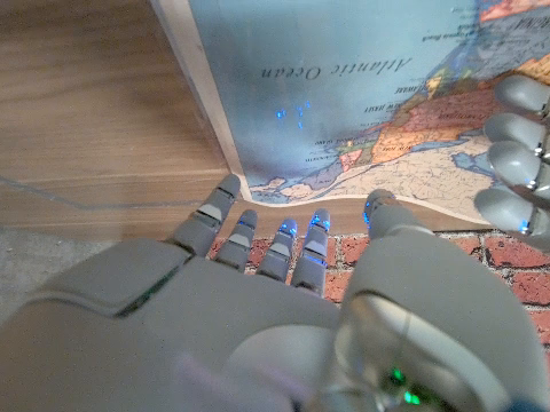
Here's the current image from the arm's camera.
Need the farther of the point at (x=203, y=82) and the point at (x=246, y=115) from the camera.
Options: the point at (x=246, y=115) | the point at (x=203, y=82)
the point at (x=246, y=115)
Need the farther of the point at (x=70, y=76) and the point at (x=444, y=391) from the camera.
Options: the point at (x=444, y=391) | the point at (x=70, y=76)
the point at (x=70, y=76)
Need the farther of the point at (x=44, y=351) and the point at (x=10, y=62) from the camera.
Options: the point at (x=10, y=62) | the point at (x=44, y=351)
the point at (x=10, y=62)
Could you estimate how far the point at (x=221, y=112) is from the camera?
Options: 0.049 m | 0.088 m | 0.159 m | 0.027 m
0.159 m
